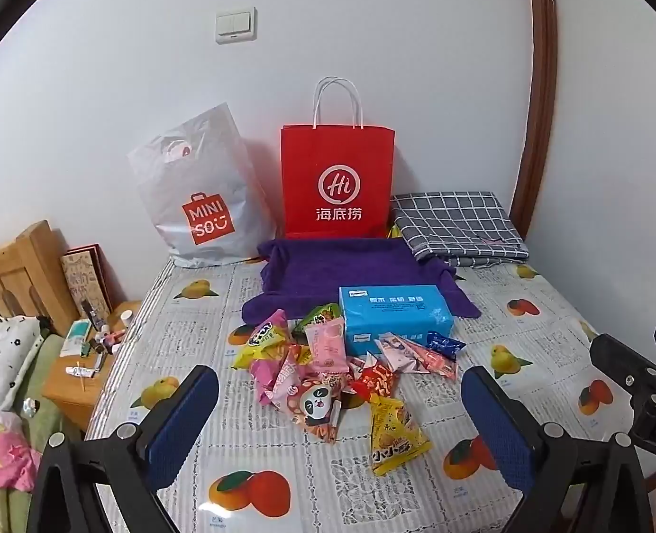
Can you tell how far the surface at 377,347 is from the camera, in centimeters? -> Approx. 38.6 cm.
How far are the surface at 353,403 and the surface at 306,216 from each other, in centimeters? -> Approx. 40.1 cm.
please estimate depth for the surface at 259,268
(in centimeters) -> Approx. 58.6 cm.
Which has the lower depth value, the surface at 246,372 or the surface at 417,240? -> The surface at 246,372.
